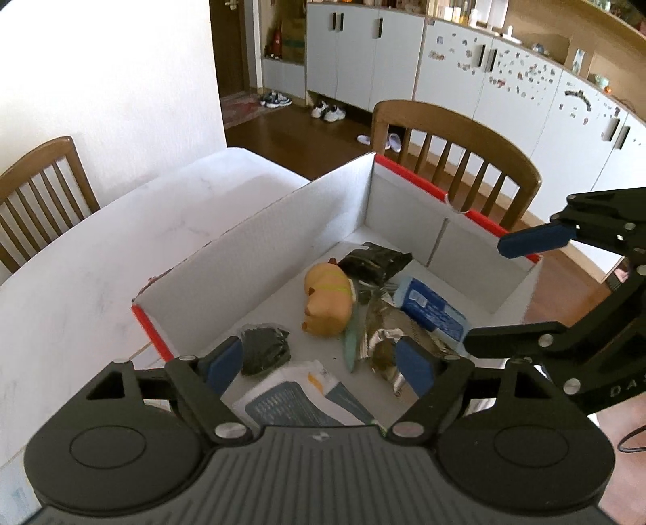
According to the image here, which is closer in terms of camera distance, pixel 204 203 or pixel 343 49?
pixel 204 203

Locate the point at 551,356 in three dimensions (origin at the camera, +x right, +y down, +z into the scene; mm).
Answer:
(98, 37, 97)

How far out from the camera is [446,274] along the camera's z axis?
1.077 feet

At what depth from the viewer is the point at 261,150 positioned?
1945 mm

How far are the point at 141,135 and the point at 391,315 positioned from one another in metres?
1.110

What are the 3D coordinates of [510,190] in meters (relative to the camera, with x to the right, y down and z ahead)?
(1.138, -0.476, 1.508)

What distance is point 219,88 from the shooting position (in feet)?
7.961

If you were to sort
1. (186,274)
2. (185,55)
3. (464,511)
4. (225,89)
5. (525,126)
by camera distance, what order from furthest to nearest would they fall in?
(225,89), (525,126), (185,55), (186,274), (464,511)

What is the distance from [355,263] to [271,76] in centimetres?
285.2

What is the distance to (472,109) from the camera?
1.423 m

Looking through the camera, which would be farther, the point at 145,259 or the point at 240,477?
the point at 145,259

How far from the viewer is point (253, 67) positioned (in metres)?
2.417

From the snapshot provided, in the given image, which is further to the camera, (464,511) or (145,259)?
(145,259)

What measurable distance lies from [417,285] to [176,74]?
3.640ft

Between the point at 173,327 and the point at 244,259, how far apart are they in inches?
3.35

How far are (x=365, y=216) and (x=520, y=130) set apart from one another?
1563mm

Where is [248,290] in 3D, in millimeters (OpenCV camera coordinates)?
(-68, 19, 283)

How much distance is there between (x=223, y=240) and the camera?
225 millimetres

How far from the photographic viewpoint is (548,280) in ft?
4.405

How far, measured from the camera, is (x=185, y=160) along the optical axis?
1123 millimetres

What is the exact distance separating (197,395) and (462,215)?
0.894 ft

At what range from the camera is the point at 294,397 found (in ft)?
0.693

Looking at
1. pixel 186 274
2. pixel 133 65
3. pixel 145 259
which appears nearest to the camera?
pixel 186 274
